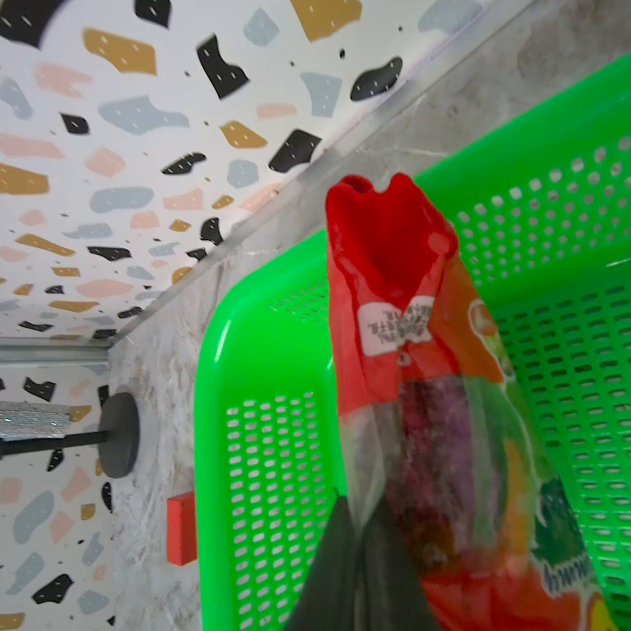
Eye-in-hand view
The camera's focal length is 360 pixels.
approach-axis distance from the jaw tips to the small red block at (181, 531):
170 mm
the red bag at (443, 448) lateral offset from jaws:
right: 18 mm
gripper-frame vertical shift to the red bag at (443, 448):
up: 25 mm
offset from gripper axis to the small red block at (181, 531):
left: 186 mm, down: 267 mm
